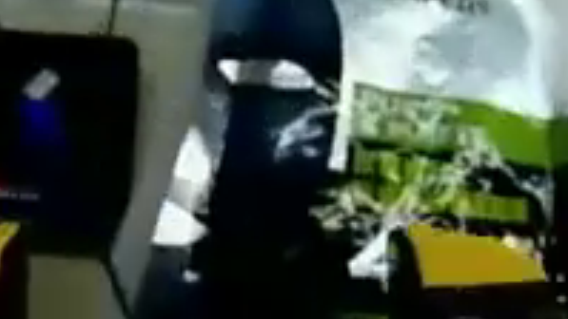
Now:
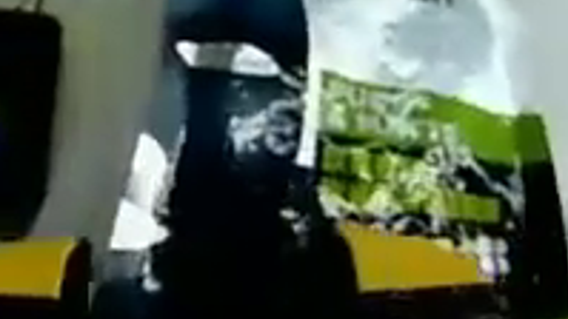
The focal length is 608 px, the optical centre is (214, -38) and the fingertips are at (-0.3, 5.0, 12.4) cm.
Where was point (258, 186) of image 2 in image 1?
[291, 188]
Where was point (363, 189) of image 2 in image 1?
[392, 190]
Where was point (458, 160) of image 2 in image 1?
[485, 162]
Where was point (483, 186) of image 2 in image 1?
[512, 186]
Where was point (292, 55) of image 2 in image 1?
[326, 68]
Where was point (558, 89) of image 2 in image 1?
out of view
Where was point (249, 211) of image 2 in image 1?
[282, 212]
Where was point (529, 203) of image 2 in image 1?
[558, 203]
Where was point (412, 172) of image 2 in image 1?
[440, 174]
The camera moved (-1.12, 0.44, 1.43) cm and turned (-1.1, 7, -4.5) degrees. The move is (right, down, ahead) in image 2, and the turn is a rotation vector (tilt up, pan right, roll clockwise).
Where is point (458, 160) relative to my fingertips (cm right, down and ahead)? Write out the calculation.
Same point in image 1: (485, 162)
Lens distortion: too large to triangulate
Estimated depth ~ 14.5 cm
Right of the camera ~ 6.4 cm
Down from the camera ~ 5.2 cm
From the fingertips = (right, down, depth) - fingertips = (6.4, 5.2, 14.5) - (-0.3, 5.0, 12.4) = (6.7, 0.2, 2.1) cm
Is that point where the fingertips would close? no
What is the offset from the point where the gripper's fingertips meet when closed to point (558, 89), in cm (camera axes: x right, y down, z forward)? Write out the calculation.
Same point in image 1: out of view, so can't triangulate
Estimated depth ~ 17.3 cm
Right of the camera ~ 11.2 cm
Down from the camera ~ 4.2 cm
From the fingertips = (right, down, depth) - fingertips = (11.2, 4.2, 17.3) - (-0.3, 5.0, 12.4) = (11.5, -0.8, 4.9) cm
Is that point where the fingertips would close? no
